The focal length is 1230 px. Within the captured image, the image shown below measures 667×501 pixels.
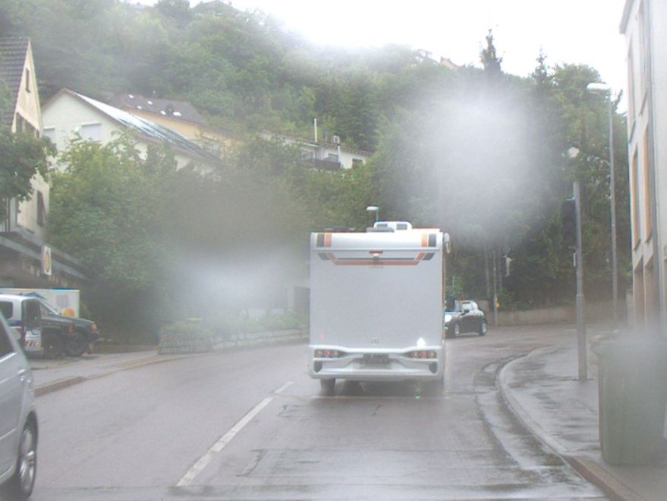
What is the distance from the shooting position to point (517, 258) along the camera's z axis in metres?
63.3

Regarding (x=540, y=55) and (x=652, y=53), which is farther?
(x=540, y=55)

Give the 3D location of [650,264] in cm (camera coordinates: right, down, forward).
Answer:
(754, 30, 2899)

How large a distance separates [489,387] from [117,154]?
49558 mm

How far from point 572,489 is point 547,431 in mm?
4098

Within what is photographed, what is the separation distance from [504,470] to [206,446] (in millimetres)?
3780

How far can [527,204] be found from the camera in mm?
60354

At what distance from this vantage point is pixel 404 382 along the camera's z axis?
19.8m

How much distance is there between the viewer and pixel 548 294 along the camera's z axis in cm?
6499

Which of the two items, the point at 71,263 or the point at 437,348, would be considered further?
the point at 71,263

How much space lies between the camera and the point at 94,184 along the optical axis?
190 feet

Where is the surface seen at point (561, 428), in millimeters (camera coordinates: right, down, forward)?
(2706, 2007, 14459)

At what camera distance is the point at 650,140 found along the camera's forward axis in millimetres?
27398

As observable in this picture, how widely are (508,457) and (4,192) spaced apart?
1023cm

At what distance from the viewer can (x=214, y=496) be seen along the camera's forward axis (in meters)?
9.86

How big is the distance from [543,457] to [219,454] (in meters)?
3.20

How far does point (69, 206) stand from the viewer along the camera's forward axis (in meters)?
60.1

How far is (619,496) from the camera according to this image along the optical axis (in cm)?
952

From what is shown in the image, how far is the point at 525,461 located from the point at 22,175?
34.8 ft

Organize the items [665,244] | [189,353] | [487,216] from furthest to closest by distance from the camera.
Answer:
[487,216], [189,353], [665,244]

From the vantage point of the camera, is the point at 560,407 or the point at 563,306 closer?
the point at 560,407

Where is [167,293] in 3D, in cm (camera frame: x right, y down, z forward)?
(-793, 200, 5922)

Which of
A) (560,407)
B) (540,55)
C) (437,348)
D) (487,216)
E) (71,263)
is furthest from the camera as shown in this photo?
(540,55)
